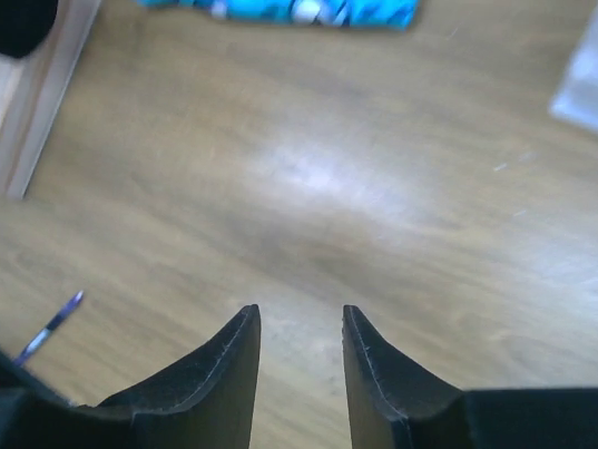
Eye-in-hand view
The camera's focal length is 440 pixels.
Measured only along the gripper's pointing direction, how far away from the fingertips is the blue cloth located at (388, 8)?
About 11.4 inches
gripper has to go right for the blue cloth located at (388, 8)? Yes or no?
Yes
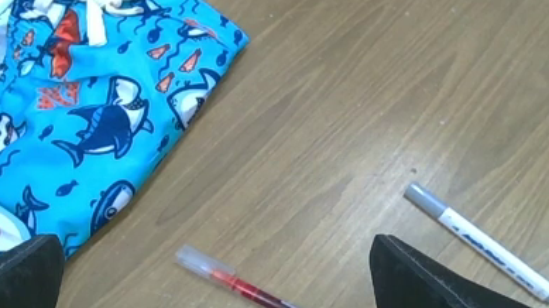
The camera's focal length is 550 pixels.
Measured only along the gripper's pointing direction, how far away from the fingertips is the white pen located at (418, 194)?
About 6.6 inches
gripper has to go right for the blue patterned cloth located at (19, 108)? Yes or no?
No
